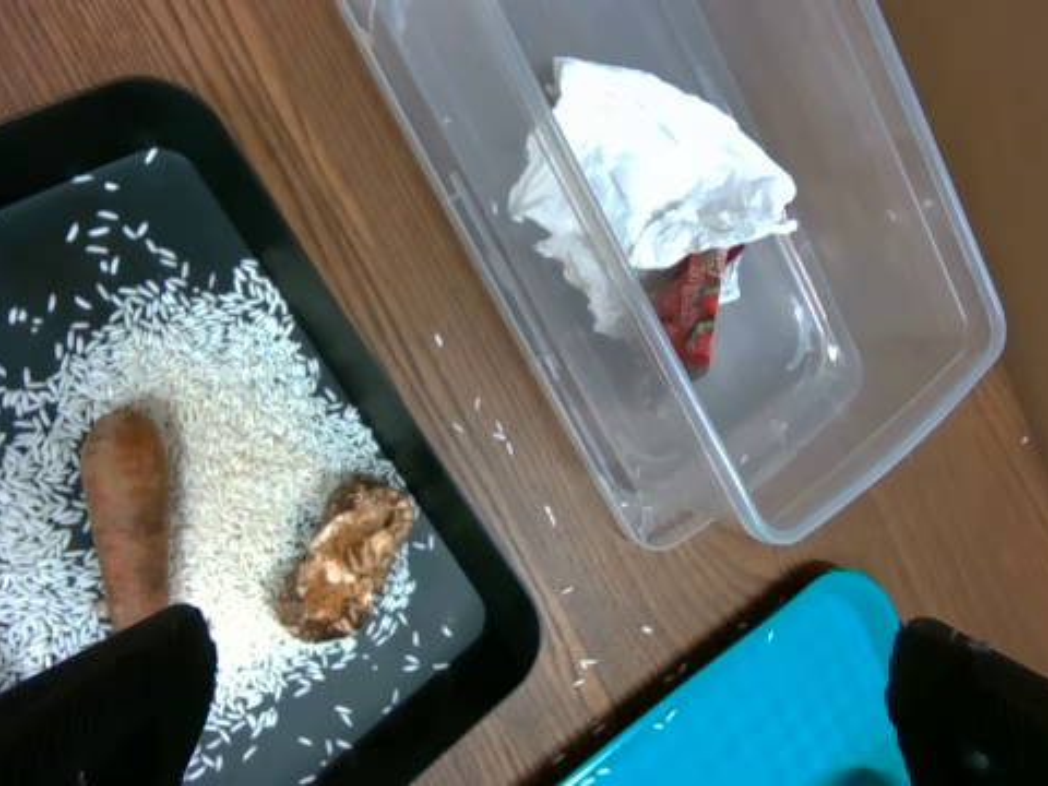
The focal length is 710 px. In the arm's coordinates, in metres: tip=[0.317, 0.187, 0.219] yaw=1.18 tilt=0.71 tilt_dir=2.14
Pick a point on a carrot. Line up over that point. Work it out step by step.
Carrot: at (123, 450)
Spot straight below the gripper: (317, 525)
Gap right in the image: about -0.068 m
Gap up in the image: about 0.027 m
Image right, in the arm's axes = (cos(yaw), sin(yaw)) = (cos(1.18), sin(1.18)) = (0.381, 0.925)
Image up, in the arm's axes = (-sin(yaw), cos(yaw)) = (-0.925, 0.381)
Move = gap right * image right + gap up * image up = -0.068 * (0.381, 0.925) + 0.027 * (-0.925, 0.381) = (-0.051, -0.053) m
New position = tip + move = (0.317, 0.187) + (-0.051, -0.053) = (0.266, 0.134) m
Length of the move = sqrt((-0.051)^2 + (-0.053)^2) = 0.074 m
Lined up already (within 0.02 m)? 0.074 >= 0.02, so no
